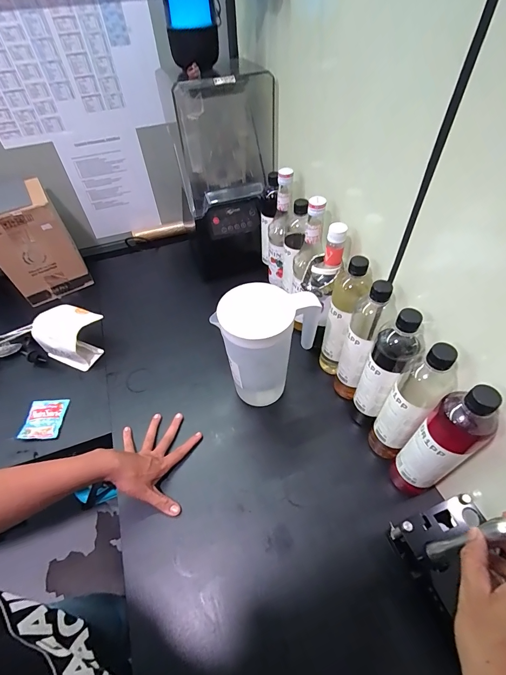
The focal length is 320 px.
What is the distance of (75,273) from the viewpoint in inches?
35.18

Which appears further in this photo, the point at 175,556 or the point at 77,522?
the point at 77,522

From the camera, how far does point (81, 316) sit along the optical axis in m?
0.75

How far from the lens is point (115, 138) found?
2.950 ft

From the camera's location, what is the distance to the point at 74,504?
4.601ft

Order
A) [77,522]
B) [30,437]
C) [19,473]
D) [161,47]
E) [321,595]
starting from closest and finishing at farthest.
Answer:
[19,473]
[321,595]
[30,437]
[161,47]
[77,522]

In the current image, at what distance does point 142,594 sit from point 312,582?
252 millimetres

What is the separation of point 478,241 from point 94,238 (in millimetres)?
1059

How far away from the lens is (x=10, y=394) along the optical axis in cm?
72.0

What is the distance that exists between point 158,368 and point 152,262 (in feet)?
1.39

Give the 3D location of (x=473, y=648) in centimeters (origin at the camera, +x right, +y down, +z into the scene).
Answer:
(18.4, 25.9, 27.0)

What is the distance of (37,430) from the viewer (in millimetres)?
650

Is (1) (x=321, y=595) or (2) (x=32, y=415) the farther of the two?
(2) (x=32, y=415)

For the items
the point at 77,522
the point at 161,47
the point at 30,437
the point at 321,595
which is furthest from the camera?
the point at 77,522

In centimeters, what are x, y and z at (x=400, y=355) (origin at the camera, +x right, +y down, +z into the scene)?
(21.1, 2.5, 46.4)

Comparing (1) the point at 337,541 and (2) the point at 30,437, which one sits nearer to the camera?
(1) the point at 337,541

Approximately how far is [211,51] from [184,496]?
889 millimetres

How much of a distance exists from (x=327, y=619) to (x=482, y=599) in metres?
0.26

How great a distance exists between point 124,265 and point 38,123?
15.63 inches

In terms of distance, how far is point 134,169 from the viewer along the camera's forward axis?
3.184 feet

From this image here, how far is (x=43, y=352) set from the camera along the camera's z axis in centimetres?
76.5

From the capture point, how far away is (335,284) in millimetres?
573

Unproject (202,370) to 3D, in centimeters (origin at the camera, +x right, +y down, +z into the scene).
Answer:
(-11.3, 7.3, 72.2)
